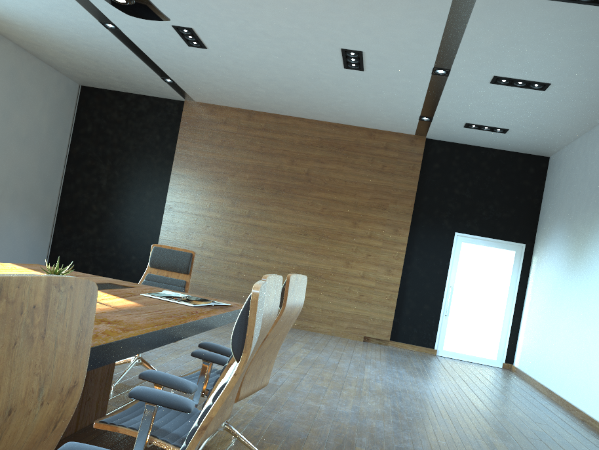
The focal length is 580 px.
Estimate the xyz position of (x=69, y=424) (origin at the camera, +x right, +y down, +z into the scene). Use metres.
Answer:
(-1.29, 1.11, 3.22)

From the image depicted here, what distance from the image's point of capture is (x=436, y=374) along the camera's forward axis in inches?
307

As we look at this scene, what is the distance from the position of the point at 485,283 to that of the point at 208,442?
747 cm

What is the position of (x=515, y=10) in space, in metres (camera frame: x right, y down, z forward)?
(1.91, -1.89, 5.20)

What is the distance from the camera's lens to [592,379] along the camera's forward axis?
6.34 m

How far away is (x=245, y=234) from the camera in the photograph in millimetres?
10462

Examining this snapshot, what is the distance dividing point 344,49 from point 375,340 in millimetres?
5238

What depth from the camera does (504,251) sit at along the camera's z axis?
996cm

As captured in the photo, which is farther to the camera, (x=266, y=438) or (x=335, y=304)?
(x=335, y=304)

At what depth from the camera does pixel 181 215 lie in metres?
10.6

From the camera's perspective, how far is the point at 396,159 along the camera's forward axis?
1022 centimetres

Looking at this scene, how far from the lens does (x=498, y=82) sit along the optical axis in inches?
275

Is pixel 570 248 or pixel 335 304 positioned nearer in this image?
pixel 570 248

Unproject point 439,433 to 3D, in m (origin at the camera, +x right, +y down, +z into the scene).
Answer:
(1.16, 1.72, 4.71)

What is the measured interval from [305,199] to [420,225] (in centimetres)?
207

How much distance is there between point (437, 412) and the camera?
546 cm

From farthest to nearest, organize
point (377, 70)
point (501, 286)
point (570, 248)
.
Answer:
point (501, 286), point (570, 248), point (377, 70)

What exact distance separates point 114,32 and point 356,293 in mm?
5563

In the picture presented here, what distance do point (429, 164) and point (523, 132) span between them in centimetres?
182

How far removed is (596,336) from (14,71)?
29.9ft

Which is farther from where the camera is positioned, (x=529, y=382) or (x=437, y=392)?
(x=529, y=382)

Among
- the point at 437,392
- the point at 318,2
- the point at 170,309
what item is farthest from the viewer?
the point at 437,392

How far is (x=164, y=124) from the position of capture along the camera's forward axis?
35.9 feet
